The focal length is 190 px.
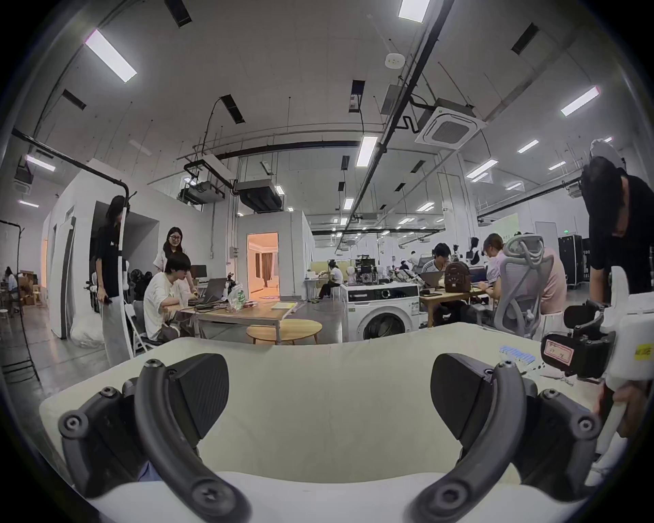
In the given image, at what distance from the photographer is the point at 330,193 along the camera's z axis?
8.054 metres

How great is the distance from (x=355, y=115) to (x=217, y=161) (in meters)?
3.811

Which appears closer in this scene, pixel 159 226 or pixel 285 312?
pixel 285 312

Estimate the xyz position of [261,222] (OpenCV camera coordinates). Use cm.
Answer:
(-224.1, -135.2, 628.3)

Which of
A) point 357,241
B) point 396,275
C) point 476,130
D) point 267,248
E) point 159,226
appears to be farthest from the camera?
point 357,241

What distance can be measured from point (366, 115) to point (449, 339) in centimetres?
569.7

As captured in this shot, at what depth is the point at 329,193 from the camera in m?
8.049

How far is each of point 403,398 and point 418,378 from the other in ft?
0.472

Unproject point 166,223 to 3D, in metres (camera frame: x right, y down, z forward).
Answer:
(-4.040, -0.982, 3.737)

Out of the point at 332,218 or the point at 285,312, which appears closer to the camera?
the point at 285,312

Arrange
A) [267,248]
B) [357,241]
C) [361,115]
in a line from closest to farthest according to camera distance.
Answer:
[361,115] < [267,248] < [357,241]

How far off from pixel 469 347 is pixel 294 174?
311.82 inches

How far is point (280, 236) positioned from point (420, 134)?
499.7 centimetres

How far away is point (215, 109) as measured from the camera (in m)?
3.455

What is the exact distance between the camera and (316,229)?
822.0 centimetres

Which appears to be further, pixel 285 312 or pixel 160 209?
pixel 160 209

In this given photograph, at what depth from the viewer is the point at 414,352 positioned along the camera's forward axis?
32.27 inches

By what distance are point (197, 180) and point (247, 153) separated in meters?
2.010

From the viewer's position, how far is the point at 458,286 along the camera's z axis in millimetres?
1391

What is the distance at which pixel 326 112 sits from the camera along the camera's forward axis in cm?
425.2

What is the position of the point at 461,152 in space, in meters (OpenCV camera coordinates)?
(4.746, -3.892, 5.049)

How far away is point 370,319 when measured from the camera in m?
1.415

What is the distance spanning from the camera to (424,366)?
66.2 centimetres
